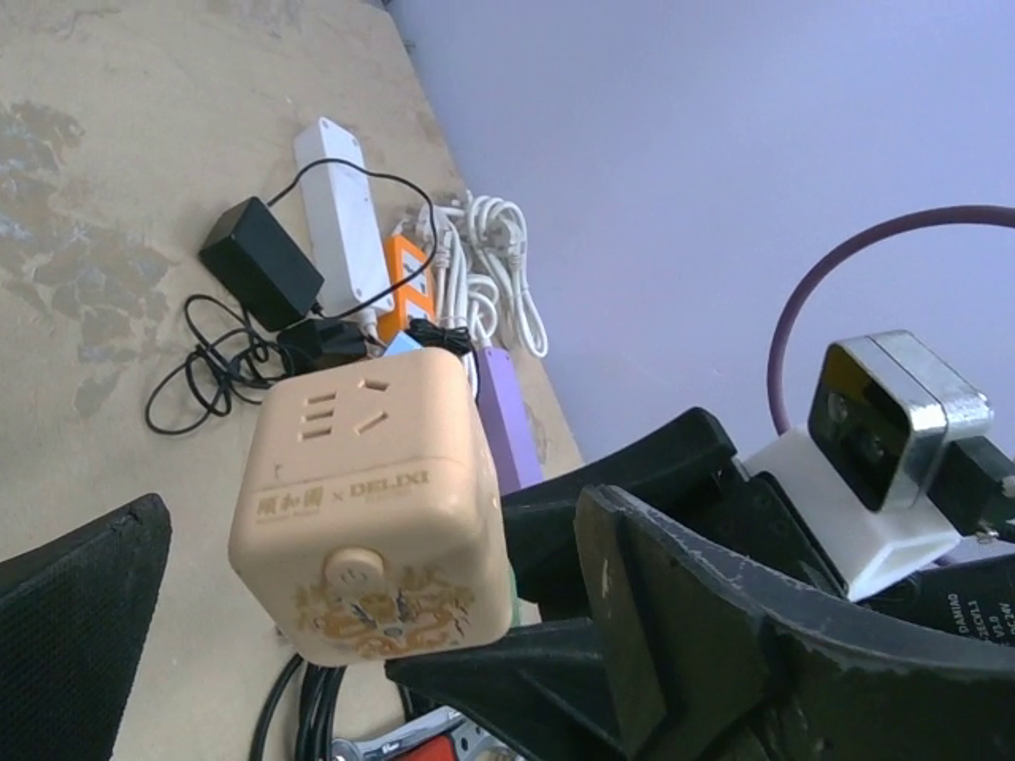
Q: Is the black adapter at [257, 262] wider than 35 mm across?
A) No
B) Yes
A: B
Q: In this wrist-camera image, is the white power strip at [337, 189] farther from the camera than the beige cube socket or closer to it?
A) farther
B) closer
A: A
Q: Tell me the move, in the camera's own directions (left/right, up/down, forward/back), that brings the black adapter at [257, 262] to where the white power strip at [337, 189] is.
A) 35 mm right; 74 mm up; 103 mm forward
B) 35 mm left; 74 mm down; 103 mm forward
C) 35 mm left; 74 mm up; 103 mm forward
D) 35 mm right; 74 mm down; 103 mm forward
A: A
